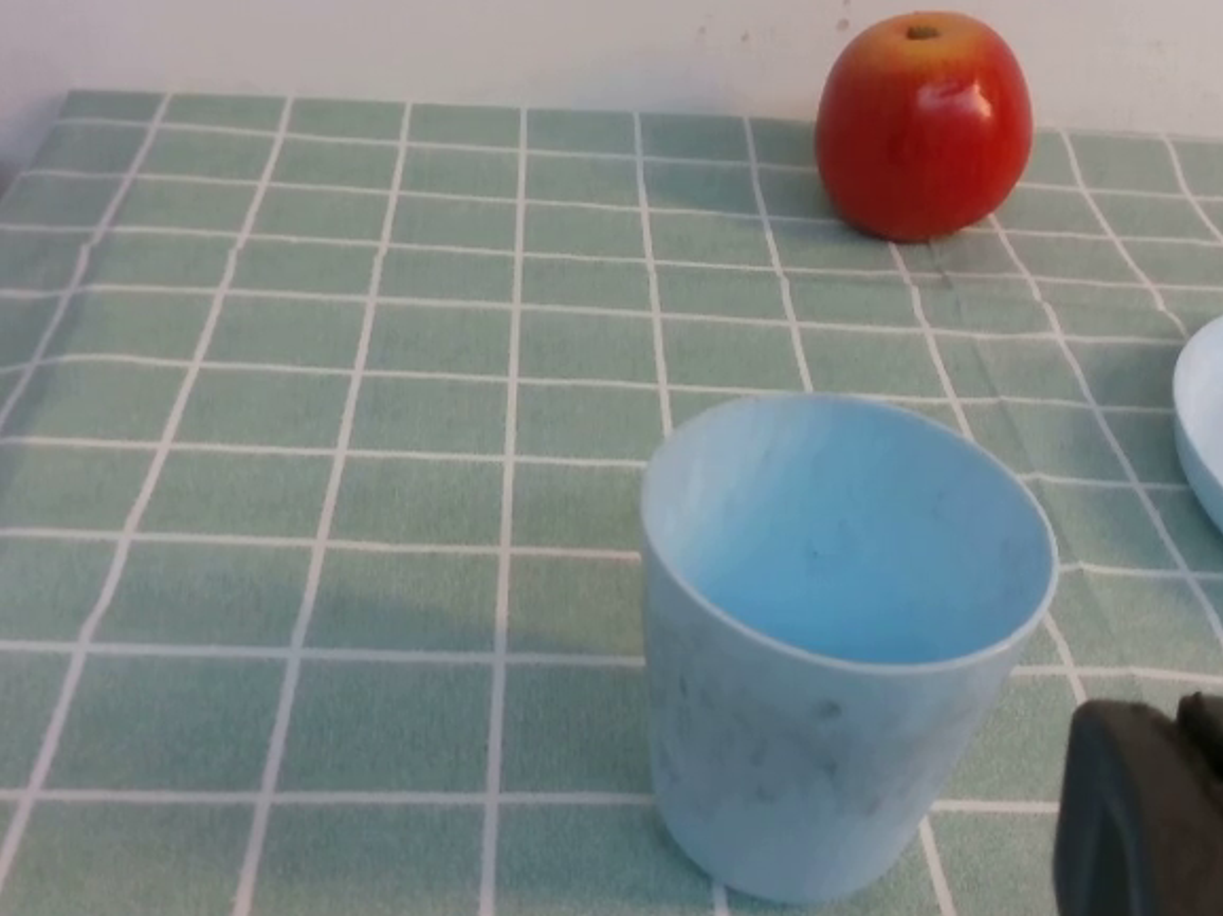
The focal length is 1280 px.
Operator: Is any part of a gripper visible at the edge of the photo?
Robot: Yes, at the lower right.
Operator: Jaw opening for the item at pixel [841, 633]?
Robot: 6.7cm, roughly.
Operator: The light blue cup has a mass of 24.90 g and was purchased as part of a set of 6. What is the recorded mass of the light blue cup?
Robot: The recorded mass of the light blue cup is 24.90 g.
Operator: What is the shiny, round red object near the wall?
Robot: It is an apple, possibly an artificial one.
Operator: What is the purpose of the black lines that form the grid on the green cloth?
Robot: The grid lines on the green cloth are white rather than black, and they form its checked pattern.
